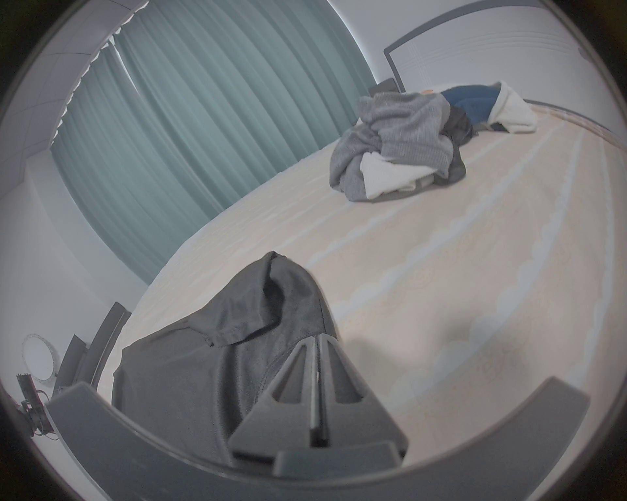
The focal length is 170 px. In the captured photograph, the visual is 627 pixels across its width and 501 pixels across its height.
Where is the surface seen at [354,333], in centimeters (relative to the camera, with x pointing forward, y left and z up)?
(11.0, -2.9, -5.8)

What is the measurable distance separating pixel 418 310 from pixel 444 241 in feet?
0.221

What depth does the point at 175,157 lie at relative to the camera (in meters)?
1.043

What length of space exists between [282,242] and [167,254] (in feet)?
6.631

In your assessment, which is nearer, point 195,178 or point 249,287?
point 249,287

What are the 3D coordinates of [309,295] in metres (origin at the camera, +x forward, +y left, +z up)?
(0.147, 0.003, -0.039)

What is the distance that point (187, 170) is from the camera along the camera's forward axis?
1.127 m

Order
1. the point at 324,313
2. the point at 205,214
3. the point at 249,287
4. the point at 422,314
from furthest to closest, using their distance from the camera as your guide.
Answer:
the point at 205,214 → the point at 249,287 → the point at 324,313 → the point at 422,314

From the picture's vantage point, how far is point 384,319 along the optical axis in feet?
0.347

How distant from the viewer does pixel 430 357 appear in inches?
2.93

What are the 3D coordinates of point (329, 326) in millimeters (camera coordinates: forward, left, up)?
(119, -12, -56)

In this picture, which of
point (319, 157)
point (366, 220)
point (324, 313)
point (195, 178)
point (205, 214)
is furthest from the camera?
point (205, 214)

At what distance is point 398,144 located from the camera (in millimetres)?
159

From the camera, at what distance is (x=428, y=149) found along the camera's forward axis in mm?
142

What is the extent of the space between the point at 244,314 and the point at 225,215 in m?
0.854

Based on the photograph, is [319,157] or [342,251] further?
[319,157]

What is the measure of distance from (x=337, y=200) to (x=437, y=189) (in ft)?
0.500

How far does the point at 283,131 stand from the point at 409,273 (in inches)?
54.89

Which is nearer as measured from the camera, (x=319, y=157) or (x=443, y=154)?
(x=443, y=154)

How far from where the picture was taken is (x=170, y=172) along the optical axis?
1097 mm

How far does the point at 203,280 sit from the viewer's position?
1.033ft

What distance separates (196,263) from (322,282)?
1.495 feet

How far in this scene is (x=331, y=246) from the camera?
192 millimetres
